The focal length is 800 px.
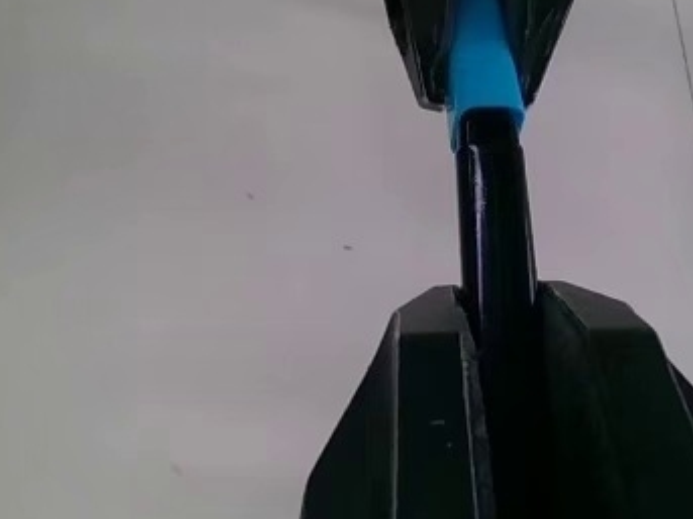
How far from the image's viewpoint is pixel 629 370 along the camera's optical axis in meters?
0.069

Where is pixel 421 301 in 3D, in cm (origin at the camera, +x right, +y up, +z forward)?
(0.9, -0.5, 9.6)

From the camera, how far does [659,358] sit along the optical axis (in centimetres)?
7.0

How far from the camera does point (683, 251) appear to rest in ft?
0.929

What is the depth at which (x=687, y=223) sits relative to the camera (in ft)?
0.953

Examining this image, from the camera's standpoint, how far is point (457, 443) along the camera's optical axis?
64 millimetres

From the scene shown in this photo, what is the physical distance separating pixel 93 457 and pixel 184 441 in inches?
0.84

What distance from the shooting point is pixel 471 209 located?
0.098 meters

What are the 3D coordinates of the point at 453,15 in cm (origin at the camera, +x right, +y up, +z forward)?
(1.6, 3.6, 11.7)

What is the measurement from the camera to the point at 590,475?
0.214ft

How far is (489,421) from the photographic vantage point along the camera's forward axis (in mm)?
80

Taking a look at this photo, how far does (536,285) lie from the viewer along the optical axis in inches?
3.60

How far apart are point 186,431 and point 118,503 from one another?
0.92 inches

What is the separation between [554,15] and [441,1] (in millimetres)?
16

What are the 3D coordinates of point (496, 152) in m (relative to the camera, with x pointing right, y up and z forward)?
(0.019, 0.014, 0.101)

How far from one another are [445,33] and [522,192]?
0.031m

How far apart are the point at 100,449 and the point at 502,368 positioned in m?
0.136
